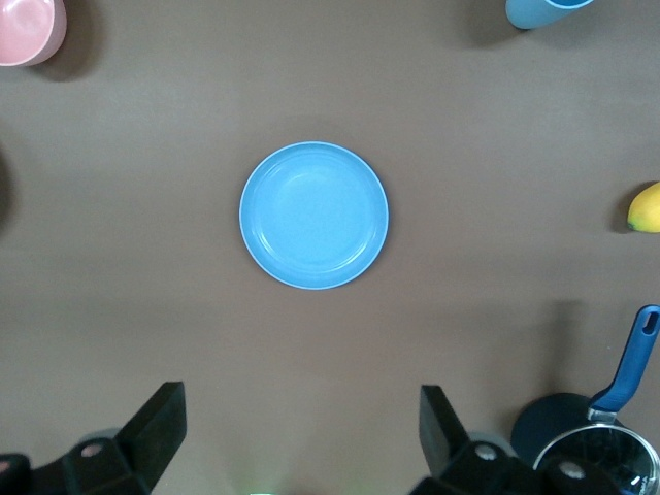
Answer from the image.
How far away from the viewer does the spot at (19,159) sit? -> 549 mm.
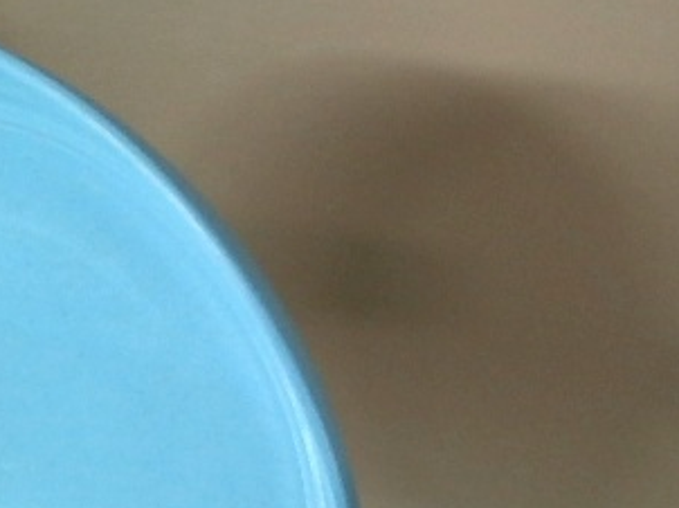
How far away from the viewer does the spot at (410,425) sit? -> 344 mm.
